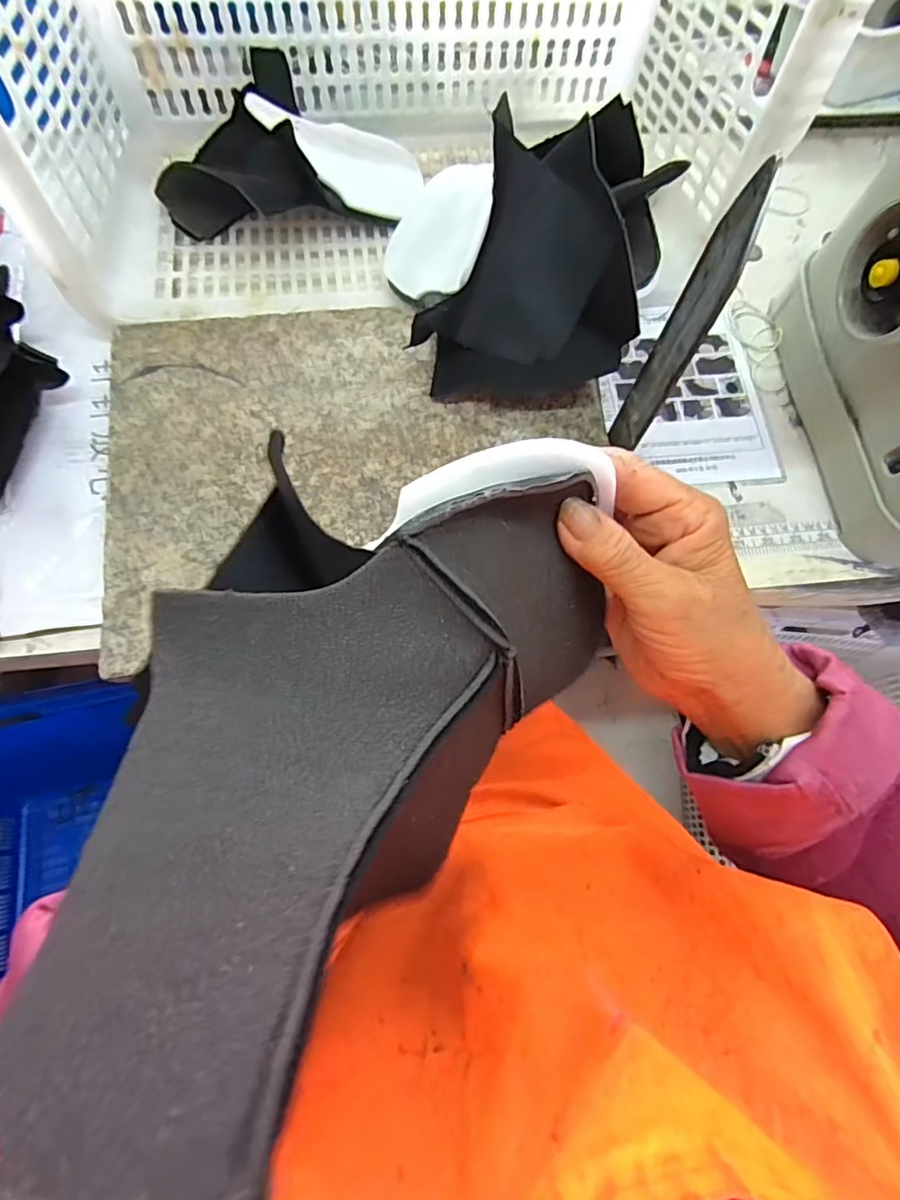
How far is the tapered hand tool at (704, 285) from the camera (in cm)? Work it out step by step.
Edges: (776, 159), (625, 450)
Actual size across the line of sight ≈ 21.4 cm
Apparent size = √((776 - 625)² + (450 - 159)²) = 328 px
Focal length ≈ 560 px
Distance = focal length · actual size / apparent size = 560 · 21.4 / 328 = 36.5 cm
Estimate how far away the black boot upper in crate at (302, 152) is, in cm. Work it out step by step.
Edges: (233, 93), (399, 221)
Actual size across the line of sight ≈ 19.2 cm
Apparent size = √((399 - 233)² + (221 - 93)²) = 210 px
Distance = focal length · actual size / apparent size = 560 · 19.2 / 210 = 51.2 cm
